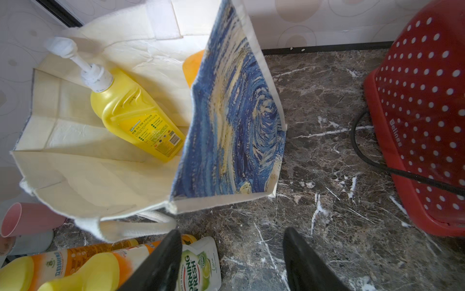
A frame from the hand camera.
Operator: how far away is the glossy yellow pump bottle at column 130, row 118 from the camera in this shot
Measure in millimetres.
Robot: 288
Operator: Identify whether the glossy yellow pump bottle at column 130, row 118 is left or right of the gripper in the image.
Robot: left
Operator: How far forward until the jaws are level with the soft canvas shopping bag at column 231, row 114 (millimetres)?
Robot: 69
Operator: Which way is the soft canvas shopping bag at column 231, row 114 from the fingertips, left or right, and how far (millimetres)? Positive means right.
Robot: -1
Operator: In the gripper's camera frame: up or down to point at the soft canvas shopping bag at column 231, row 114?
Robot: up
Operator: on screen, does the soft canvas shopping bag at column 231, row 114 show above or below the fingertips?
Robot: above
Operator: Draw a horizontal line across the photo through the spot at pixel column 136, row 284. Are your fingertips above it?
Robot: yes
